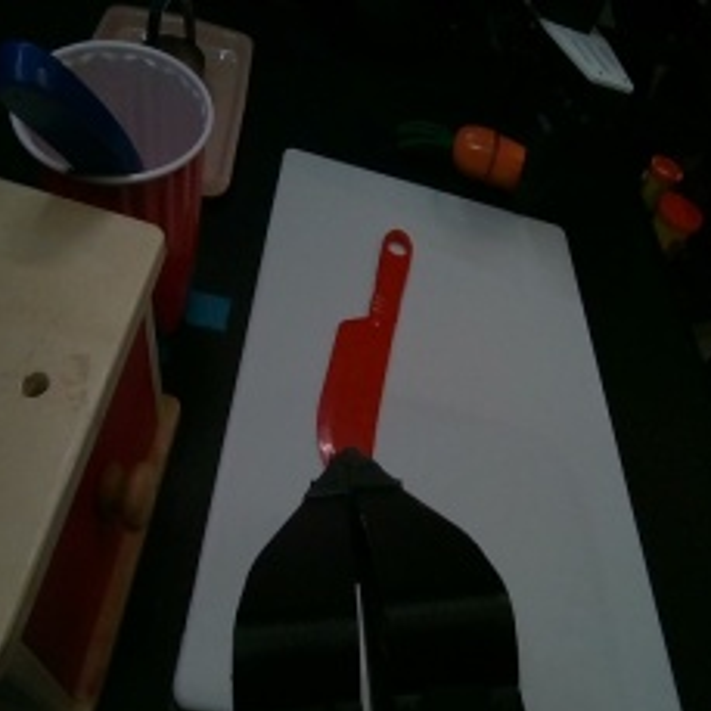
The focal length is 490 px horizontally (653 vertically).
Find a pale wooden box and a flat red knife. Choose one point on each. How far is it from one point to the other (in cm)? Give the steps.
Pale wooden box: at (32, 374), depth ≈ 16.9 cm
Flat red knife: at (358, 343), depth ≈ 34.5 cm
Difference across the image ≈ 12.5 cm
Depth difference = 34.5 − 16.9 = 17.6 cm
Distance = √(difference across the image² + depth difference²) = √(12.5² + 17.6²) = 21.6 cm
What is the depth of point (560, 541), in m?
0.313
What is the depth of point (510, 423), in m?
0.349
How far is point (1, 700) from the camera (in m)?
0.188
